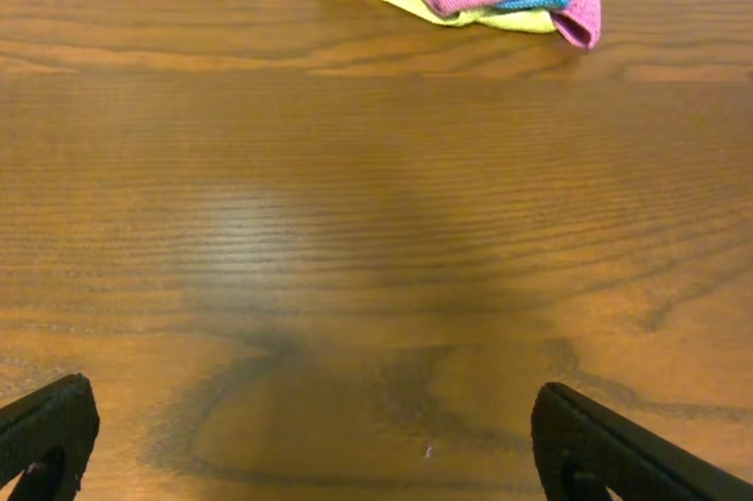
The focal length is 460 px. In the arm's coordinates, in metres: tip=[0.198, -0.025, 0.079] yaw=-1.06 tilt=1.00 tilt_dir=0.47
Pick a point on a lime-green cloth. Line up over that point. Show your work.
Lime-green cloth: pixel (532, 21)
Spot straight below the gripper: (294, 468)
Error right in the image ≈ 0.162 m
Error up in the image ≈ 0.289 m
Image right, in the arm's axes = (cos(yaw), sin(yaw)) = (cos(-1.06), sin(-1.06)) = (0.489, -0.872)
Image up, in the arm's axes = (-sin(yaw), cos(yaw)) = (0.872, 0.489)
Move = error right × image right + error up × image up = 0.162 × (0.489, -0.872) + 0.289 × (0.872, 0.489) = (0.331, 0.000) m
Goal = tip + move = (0.198, -0.025) + (0.331, 0.000) = (0.529, -0.025) m
Length of the move = √(0.331² + 0.000²) = 0.331 m
Lined up before moving (within 0.02 m)? 0.331 ≥ 0.02, so no
